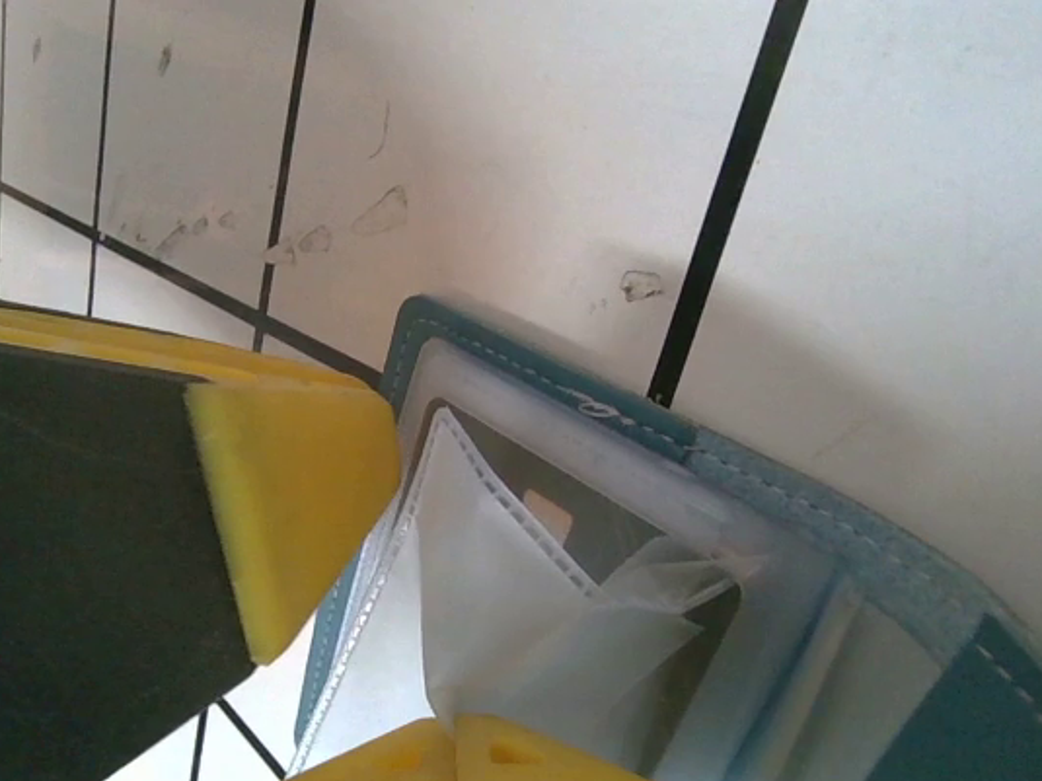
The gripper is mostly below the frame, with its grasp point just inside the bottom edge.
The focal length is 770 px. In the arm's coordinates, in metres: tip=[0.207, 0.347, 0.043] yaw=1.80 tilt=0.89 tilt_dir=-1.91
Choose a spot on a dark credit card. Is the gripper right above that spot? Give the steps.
Dark credit card: pixel (585, 530)
Spot straight below the gripper: (543, 723)
Error right in the image ≈ 0.000 m
Error up in the image ≈ 0.026 m
Image right, in the arm's axes = (cos(yaw), sin(yaw)) = (cos(1.80), sin(1.80)) = (-0.227, 0.974)
Image up, in the arm's axes = (-sin(yaw), cos(yaw)) = (-0.974, -0.227)
Move = error right · image right + error up · image up = 0.000 · (-0.227, 0.974) + 0.026 · (-0.974, -0.227) = (-0.025, -0.006) m
Goal = tip + move = (0.207, 0.347) + (-0.025, -0.006) = (0.182, 0.341) m
Distance to move = √((-0.025)² + (-0.006)²) = 0.026 m
Lined up (within 0.02 m)? 0.026 ≥ 0.02, so no
